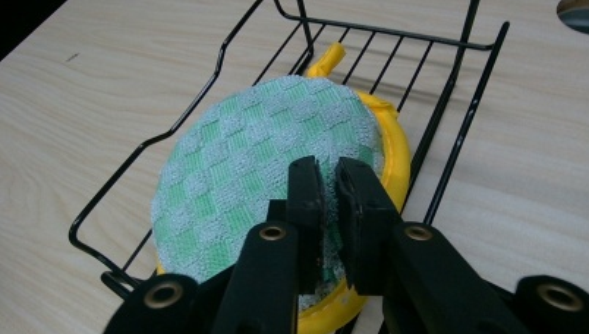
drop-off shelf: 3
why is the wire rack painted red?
the wire rack is actually black, not red.
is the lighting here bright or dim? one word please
dim
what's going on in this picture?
a black gripper is positioned over a round, textured green and yellow item sitting in a black wire rack on a light wood-look surface.
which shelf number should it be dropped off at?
shelf 3
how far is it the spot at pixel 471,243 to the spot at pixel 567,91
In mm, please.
112
